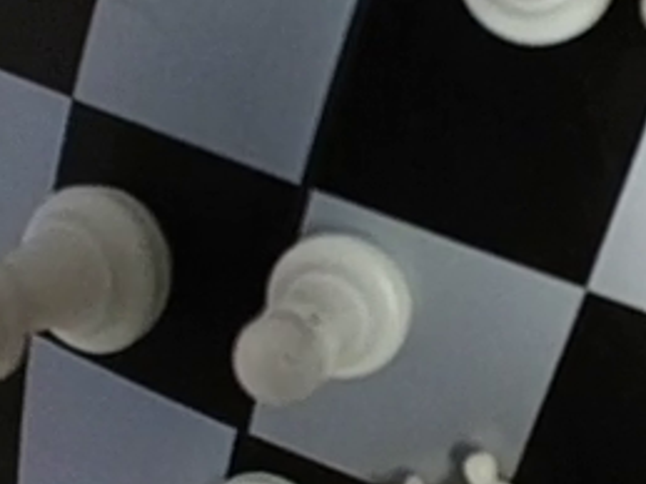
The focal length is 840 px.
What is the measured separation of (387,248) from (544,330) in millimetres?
19

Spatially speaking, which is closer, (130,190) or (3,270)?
(3,270)

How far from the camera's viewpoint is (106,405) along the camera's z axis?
0.354 ft

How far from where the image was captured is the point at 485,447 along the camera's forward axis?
92 millimetres

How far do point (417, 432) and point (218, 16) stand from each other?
0.171 ft

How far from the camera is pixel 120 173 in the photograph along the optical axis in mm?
100

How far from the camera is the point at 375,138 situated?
0.292 ft

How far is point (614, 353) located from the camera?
8.5 centimetres

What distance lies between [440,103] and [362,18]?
12 mm

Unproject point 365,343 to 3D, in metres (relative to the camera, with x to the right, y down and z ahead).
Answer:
(0.004, 0.011, 0.088)

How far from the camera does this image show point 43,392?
0.111 metres

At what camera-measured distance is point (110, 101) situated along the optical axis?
9.9 centimetres

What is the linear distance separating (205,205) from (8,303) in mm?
27

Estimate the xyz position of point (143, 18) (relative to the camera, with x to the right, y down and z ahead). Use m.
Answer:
(-0.022, -0.025, 0.095)

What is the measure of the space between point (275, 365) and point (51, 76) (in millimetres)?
52

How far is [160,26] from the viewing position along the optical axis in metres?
0.095

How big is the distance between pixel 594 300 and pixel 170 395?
5.3 centimetres

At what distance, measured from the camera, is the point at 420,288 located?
0.297ft

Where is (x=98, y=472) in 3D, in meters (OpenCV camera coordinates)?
(-0.032, 0.031, 0.111)
